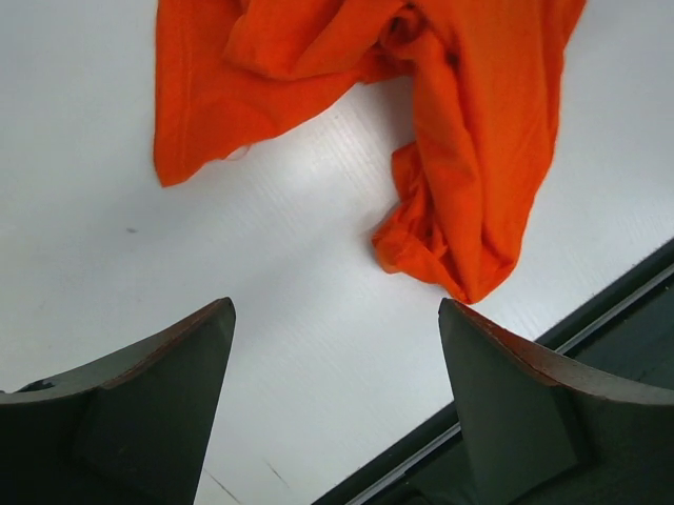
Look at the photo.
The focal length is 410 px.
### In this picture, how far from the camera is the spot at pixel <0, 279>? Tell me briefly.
28.0 centimetres, roughly.

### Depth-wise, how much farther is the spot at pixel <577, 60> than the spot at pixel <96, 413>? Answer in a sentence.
That's about 24.1 centimetres.

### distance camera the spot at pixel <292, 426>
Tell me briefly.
Looks like 34.0 centimetres.

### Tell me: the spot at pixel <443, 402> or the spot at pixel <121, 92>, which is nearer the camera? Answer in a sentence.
I'd say the spot at pixel <121, 92>.

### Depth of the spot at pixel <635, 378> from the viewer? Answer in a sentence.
The spot at pixel <635, 378> sits about 38.3 centimetres away.

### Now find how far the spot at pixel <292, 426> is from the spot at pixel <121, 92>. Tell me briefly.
About 27.8 centimetres.

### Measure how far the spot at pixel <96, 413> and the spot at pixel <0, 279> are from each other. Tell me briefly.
Somewhere around 28.6 centimetres.

